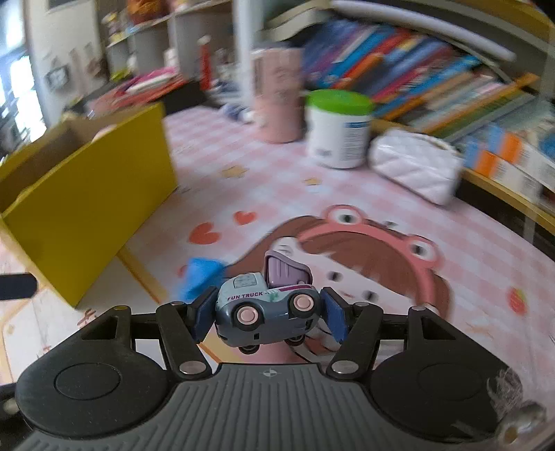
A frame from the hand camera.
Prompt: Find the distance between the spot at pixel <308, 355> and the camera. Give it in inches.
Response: 6.8 in

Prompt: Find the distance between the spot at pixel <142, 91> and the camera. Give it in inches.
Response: 23.4 in

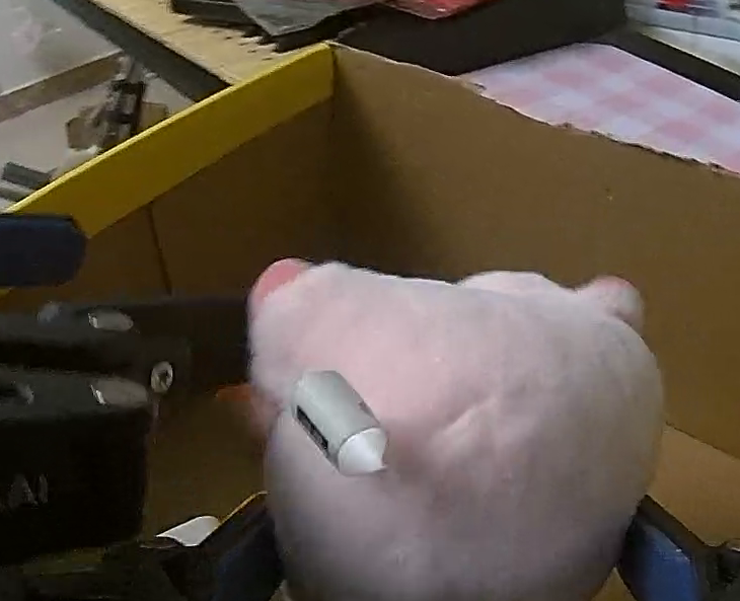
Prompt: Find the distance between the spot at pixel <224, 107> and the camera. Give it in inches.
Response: 10.4 in

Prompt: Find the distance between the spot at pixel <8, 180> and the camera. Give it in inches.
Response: 56.8 in

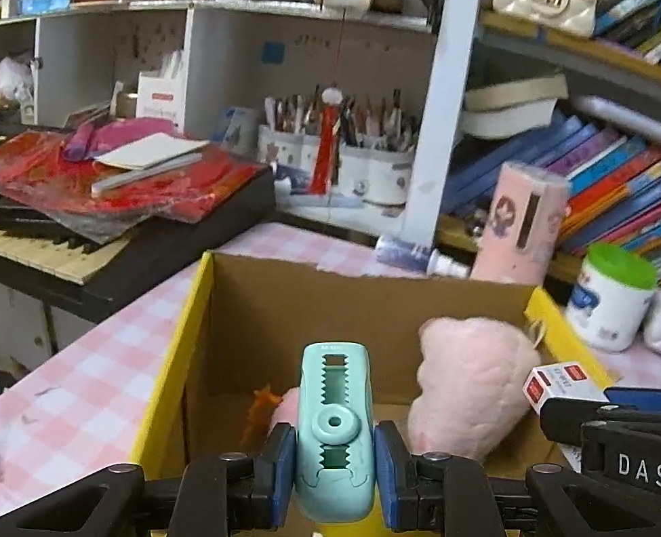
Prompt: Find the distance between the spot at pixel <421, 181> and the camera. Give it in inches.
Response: 24.4 in

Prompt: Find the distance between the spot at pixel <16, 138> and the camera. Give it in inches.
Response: 30.0 in

